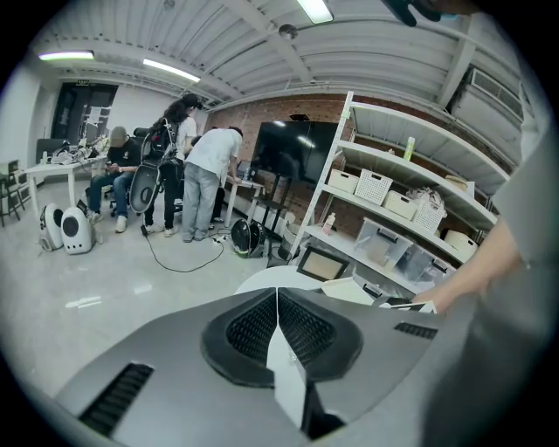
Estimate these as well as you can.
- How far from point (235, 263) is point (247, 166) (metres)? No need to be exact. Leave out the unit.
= 1.6
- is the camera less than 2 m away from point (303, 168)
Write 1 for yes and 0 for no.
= 1
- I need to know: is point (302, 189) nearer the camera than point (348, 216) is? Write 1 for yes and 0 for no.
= 0
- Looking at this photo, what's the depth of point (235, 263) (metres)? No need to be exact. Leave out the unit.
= 1.4
